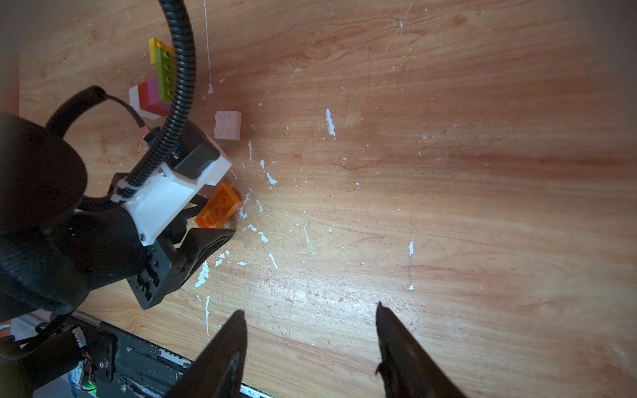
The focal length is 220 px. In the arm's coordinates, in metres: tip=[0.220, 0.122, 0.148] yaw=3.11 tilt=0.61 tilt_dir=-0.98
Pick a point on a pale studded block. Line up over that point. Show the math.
Pale studded block: at (227, 125)
Spot straight below the gripper: (365, 251)
Error right in the image ≈ -0.167 m
Error up in the image ≈ 0.134 m
Image right, in the arm's axes = (cos(yaw), sin(yaw)) = (cos(3.11), sin(3.11)) = (-1.000, 0.032)
Image up, in the arm's axes = (-sin(yaw), cos(yaw)) = (-0.032, -1.000)
Move = error right × image right + error up × image up = -0.167 × (-1.000, 0.032) + 0.134 × (-0.032, -1.000) = (0.163, -0.139) m
Goal = tip + move = (0.220, 0.122) + (0.163, -0.139) = (0.383, -0.017) m
Distance to move = √(0.163² + (-0.139)²) = 0.214 m
Lined up before the move (within 0.02 m)? 0.214 ≥ 0.02, so no
